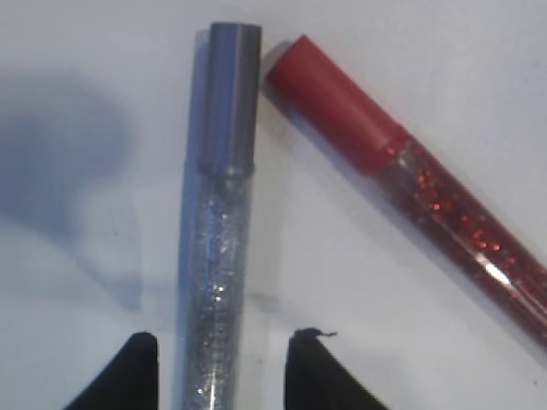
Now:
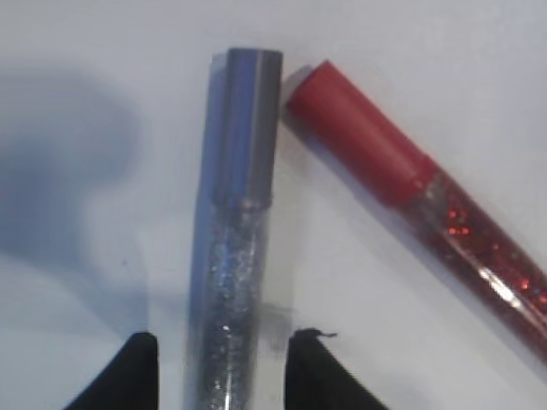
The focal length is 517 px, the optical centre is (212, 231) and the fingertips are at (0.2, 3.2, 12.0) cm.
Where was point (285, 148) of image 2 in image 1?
[266, 119]
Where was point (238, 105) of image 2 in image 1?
[220, 77]
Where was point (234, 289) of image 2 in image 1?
[220, 253]
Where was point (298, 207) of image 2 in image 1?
[280, 176]
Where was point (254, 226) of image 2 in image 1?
[238, 192]
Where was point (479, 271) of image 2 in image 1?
[450, 234]
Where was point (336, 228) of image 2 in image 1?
[316, 196]
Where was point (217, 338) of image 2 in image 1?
[204, 301]
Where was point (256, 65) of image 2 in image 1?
[236, 38]
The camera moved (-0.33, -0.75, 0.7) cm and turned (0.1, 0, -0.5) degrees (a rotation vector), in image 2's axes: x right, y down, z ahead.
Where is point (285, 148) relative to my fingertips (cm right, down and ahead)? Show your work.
Match in image 1: (266, 119)
Lens distortion: small
Without the rotation = (266, 119) rotated by (-0.1, 0, 0.5) degrees = (267, 120)
Disparity in y = 120 - 148 = -28 px
Pixels from centre = 120 - 231 = -111 px
Depth = (focal length * move down - pixels from centre * move ahead) / disparity = (517 * (-0.75) - (-111) * 0.7) / (-28) = (-387.75 - (-77.7)) / (-28) = -310.05 / (-28) = 11.1 cm
Right of the camera = (x - centre x) * depth / focal length = (285 - 212) * 11.1 / 517 = 1.6 cm
Down from the camera = (y - centre y) * depth / focal length = (148 - 231) * 11.1 / 517 = -1.8 cm
Offset = (right, down, depth) - fingertips = (1.6, -1.8, 11.1) - (0.2, 3.2, 12.0) = (1.4, -5.0, -0.9) cm
Between the fingers? no
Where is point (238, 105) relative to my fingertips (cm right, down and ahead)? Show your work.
Match in image 1: (220, 77)
Lens distortion: small
Without the rotation = (220, 77) rotated by (-0.1, 0, 0.5) degrees = (221, 78)
Disparity in y = 78 - 105 = -27 px
Pixels from centre = 78 - 231 = -153 px
Depth = (focal length * move down - pixels from centre * move ahead) / disparity = (517 * (-0.75) - (-153) * 0.7) / (-27) = (-387.75 - (-107.1)) / (-27) = -280.65 / (-27) = 10.4 cm
Right of the camera = (x - centre x) * depth / focal length = (238 - 212) * 10.4 / 517 = 0.5 cm
Down from the camera = (y - centre y) * depth / focal length = (105 - 231) * 10.4 / 517 = -2.5 cm
Offset = (right, down, depth) - fingertips = (0.5, -2.5, 10.4) - (0.2, 3.2, 12.0) = (0.3, -5.7, -1.6) cm
Between the fingers? no
